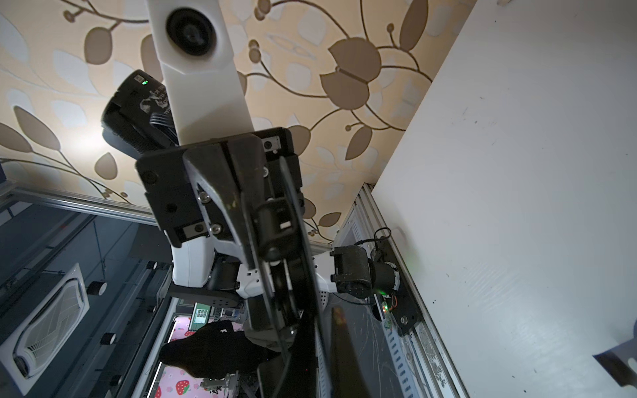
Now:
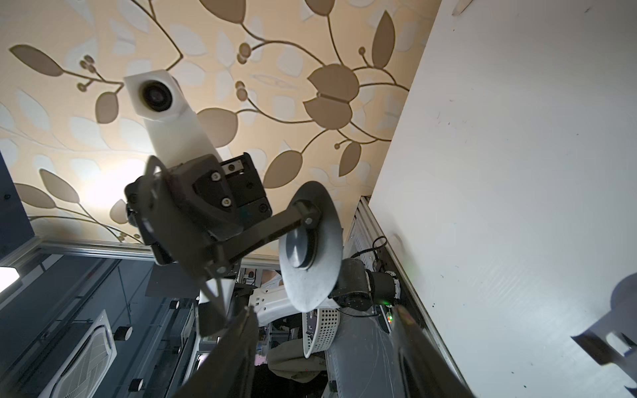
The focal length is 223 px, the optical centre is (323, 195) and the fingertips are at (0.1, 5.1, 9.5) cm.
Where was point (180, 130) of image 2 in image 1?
[214, 90]
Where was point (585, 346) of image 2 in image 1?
[606, 365]
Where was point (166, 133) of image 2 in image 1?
[192, 90]
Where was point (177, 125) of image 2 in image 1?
[211, 82]
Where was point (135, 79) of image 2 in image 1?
[164, 9]
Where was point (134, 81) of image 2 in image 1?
[165, 8]
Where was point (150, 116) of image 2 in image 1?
[175, 63]
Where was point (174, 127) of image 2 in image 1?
[204, 84]
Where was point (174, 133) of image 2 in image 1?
[204, 93]
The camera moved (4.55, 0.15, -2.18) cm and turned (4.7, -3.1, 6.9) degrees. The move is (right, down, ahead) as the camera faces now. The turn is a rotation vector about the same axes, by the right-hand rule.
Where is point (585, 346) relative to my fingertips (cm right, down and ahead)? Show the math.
Match in image 1: (606, 365)
Lens distortion: small
With the camera's turn undone = (606, 365) rotated by (-4.7, 3.1, -6.9) degrees = (684, 369)
Shift in x = 684 - 585 = 99 px
Pixels from centre = 684 - 323 = 361 px
Depth = (focal length * move right - pixels from centre * move ahead) / shift = (223 * 4.55 - 361 * (-2.18)) / 99 = (1014.65 - (-786.98)) / 99 = 1801.63 / 99 = 18.2 cm
Right of the camera: about 21.4 cm
Down from the camera: about 11.6 cm
From the fingertips = (right, down, depth) - fingertips = (21.4, 11.6, 18.2) - (0.1, 5.1, 9.5) = (21.3, 6.5, 8.7) cm
Between the fingers? no
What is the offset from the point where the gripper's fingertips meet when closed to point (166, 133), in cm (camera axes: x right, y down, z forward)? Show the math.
Match in image 1: (192, 90)
Lens distortion: small
With the camera's turn undone = (192, 90) rotated by (-4.7, 3.1, -6.9) degrees = (202, 129)
Shift in x = 202 - 166 = 36 px
Pixels from centre = 202 - 323 = -121 px
Depth = (focal length * move right - pixels from centre * move ahead) / shift = (223 * 4.55 - (-121) * (-2.18)) / 36 = (1014.65 - 263.78) / 36 = 750.87 / 36 = 20.9 cm
Right of the camera: about -14.7 cm
Down from the camera: about -5.4 cm
From the fingertips = (right, down, depth) - fingertips = (-14.7, -5.4, 20.9) - (0.1, 5.1, 9.5) = (-14.8, -10.5, 11.4) cm
Between the fingers? no
